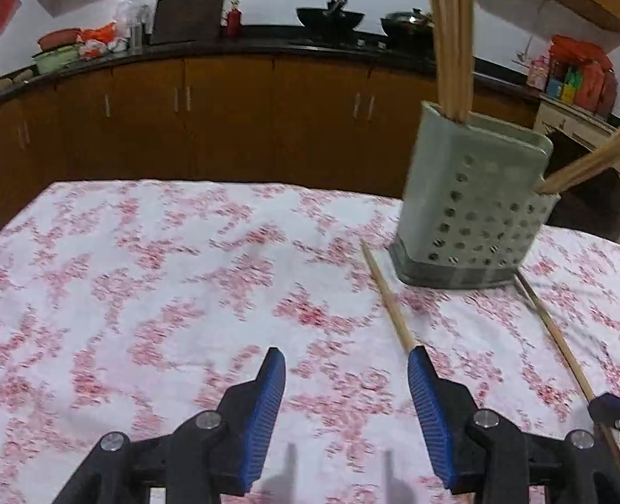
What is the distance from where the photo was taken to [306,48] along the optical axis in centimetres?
114.0

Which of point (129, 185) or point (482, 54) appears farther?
point (482, 54)

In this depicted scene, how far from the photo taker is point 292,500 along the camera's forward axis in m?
0.14

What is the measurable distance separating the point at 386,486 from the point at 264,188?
334 millimetres

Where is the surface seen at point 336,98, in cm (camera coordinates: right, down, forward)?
(9.4, -62.4, 126.0)

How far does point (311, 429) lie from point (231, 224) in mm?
218

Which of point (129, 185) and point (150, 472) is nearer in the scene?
point (150, 472)

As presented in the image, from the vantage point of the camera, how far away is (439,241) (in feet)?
0.84

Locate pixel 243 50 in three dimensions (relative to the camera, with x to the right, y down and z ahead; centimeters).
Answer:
(-28.2, -80.0, 114.6)

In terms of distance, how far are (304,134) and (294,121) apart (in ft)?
0.23

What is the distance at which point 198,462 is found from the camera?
0.06 meters

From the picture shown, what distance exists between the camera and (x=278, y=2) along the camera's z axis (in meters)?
1.44

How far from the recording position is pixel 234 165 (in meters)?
1.46

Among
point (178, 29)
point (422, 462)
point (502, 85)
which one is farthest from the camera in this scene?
point (178, 29)

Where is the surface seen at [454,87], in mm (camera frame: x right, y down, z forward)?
(86, -105, 177)

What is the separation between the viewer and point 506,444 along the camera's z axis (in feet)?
0.19

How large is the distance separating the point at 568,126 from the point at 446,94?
1.23 m

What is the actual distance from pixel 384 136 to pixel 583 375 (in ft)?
4.25

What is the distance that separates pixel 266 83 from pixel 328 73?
25.0 cm

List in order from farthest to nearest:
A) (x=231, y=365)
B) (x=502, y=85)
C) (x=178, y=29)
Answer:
(x=178, y=29)
(x=502, y=85)
(x=231, y=365)

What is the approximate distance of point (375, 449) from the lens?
163 millimetres

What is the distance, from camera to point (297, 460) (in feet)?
0.51

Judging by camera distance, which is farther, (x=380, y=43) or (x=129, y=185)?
(x=380, y=43)
